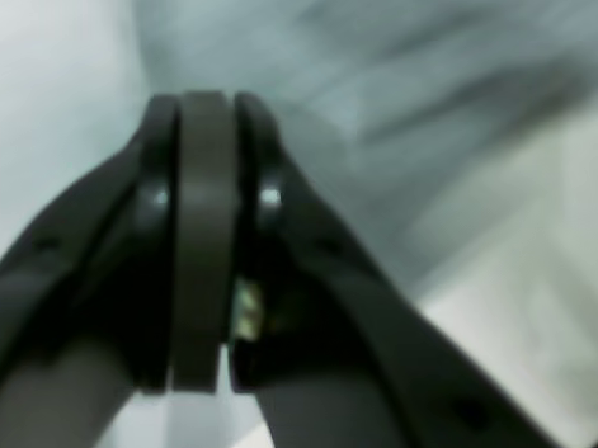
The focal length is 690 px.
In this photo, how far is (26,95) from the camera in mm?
133

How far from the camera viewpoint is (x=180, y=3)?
0.461ft

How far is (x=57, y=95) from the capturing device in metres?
0.14

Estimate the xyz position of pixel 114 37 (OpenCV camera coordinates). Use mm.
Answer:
(-38, -39, 137)

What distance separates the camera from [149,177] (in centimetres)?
9.4

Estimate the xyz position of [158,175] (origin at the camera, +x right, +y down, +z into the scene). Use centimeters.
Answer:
(-2.0, -0.7, 9.4)

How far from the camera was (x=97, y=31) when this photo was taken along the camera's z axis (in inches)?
5.35

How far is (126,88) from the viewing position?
13.9 centimetres

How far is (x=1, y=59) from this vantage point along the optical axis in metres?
0.13

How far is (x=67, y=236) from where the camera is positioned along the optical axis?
86 mm

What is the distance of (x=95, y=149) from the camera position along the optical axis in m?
0.14

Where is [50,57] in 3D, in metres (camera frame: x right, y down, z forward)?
(-0.051, -0.034, 0.134)
